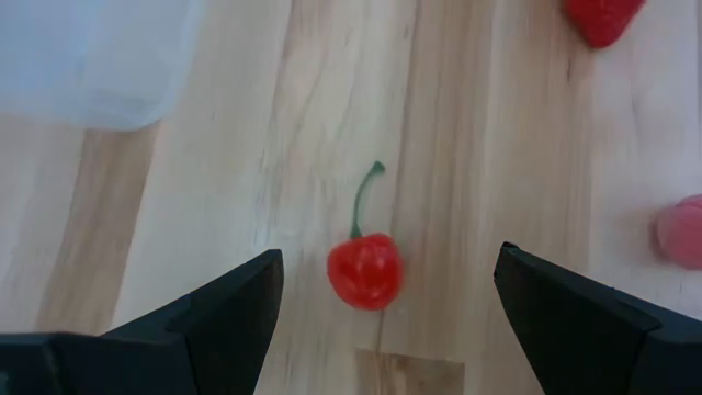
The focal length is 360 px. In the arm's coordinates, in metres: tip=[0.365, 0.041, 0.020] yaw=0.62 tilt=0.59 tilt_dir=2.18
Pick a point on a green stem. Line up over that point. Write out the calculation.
Green stem: pixel (357, 209)
Spot straight below the gripper: (384, 264)
Gap right in the picture ≈ -0.009 m
Gap up in the picture ≈ 0.022 m
Picture right, in the arm's axes = (cos(yaw), sin(yaw)) = (cos(0.62), sin(0.62)) = (0.814, 0.581)
Picture up, in the arm's axes = (-sin(yaw), cos(yaw)) = (-0.581, 0.814)
Move = gap right × picture right + gap up × picture up = -0.009 × (0.814, 0.581) + 0.022 × (-0.581, 0.814) = (-0.020, 0.013) m
New position = tip + move = (0.365, 0.041) + (-0.020, 0.013) = (0.345, 0.054) m
Length of the move = √((-0.020)² + 0.013²) = 0.024 m
Already lined up (within 0.02 m)? 0.024 ≥ 0.02, so no
